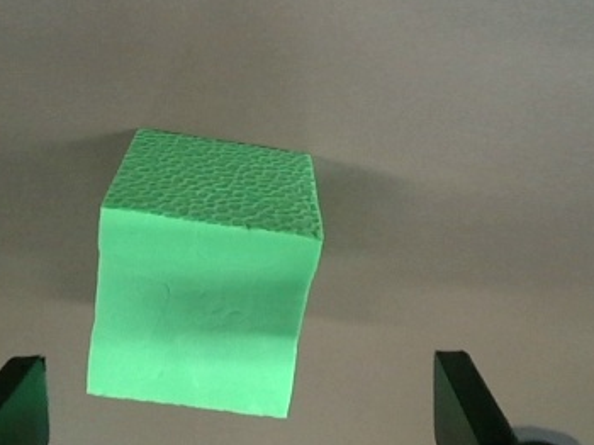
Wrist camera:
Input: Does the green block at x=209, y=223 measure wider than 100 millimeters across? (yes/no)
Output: No
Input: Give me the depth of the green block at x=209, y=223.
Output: 17.3 centimeters
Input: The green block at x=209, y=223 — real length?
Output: 8.1 centimeters
